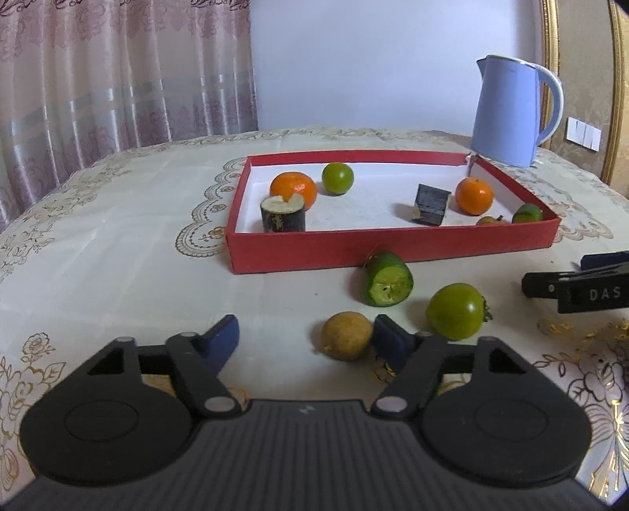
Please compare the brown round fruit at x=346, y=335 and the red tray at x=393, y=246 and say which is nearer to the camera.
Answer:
brown round fruit
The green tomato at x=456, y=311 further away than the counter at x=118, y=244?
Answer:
No.
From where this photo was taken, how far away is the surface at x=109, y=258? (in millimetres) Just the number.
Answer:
223
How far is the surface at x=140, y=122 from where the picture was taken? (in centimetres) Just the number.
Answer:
79.1
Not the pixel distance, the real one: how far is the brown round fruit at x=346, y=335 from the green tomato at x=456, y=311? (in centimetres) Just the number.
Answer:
6.1
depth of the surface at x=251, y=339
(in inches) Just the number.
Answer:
6.1
